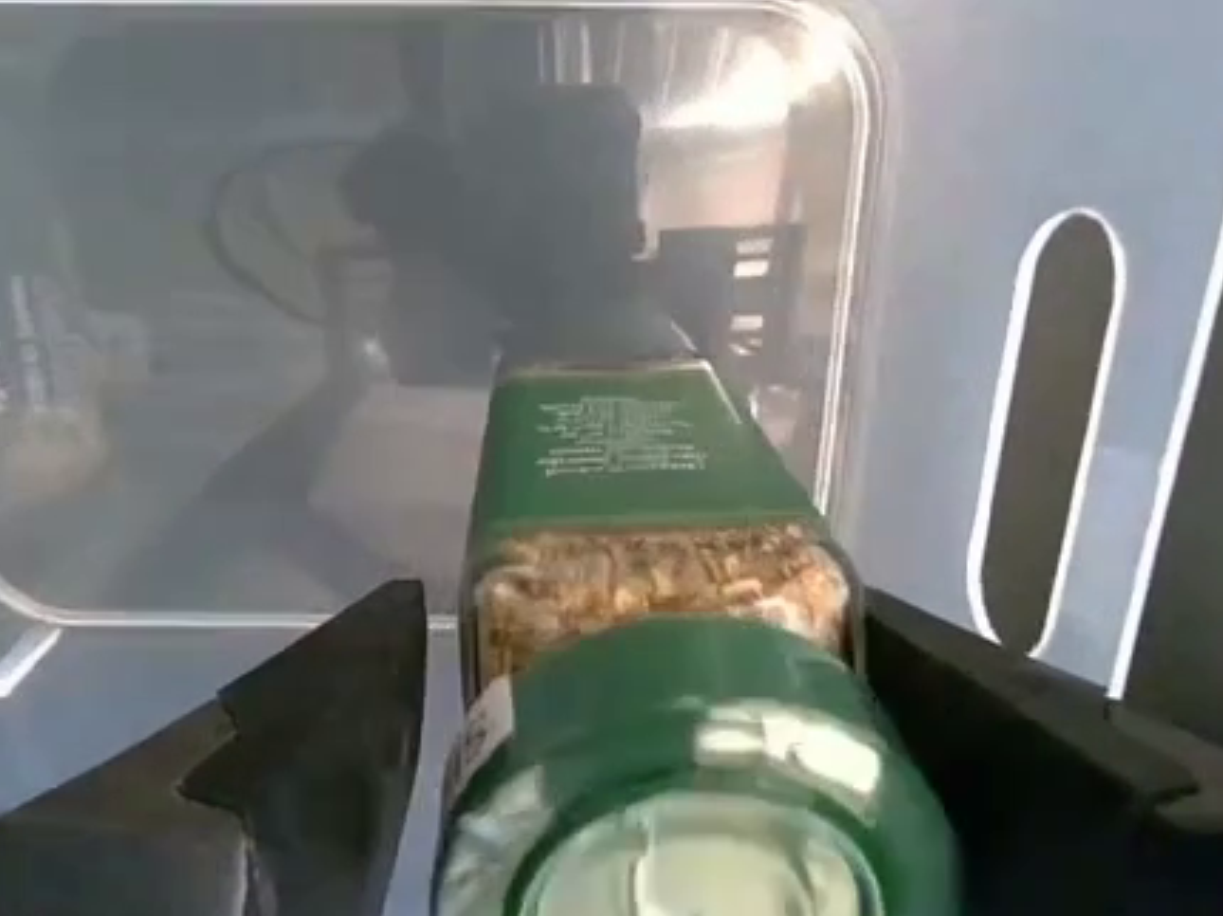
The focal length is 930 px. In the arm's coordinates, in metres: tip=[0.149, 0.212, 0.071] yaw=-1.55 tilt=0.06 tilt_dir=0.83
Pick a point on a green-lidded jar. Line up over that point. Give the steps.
Green-lidded jar: at (664, 772)
Where the gripper would land: (638, 621)
Gap right in the image ≈ 0.000 m
Gap up in the image ≈ 0.007 m (measured parallel to the ground, though from here the point appears below the landing spot)
Image right, in the arm's axes = (cos(yaw), sin(yaw)) = (cos(-1.55), sin(-1.55)) = (0.021, -1.000)
Image up, in the arm's axes = (-sin(yaw), cos(yaw)) = (1.000, 0.021)
Move = gap right × image right + gap up × image up = 0.000 × (0.021, -1.000) + 0.007 × (1.000, 0.021) = (0.007, 0.000) m
New position = tip + move = (0.149, 0.212) + (0.007, 0.000) = (0.156, 0.212) m
Length of the move = √(0.007² + 0.000²) = 0.007 m
Lined up before the move (within 0.02 m)? 0.007 < 0.02, so yes
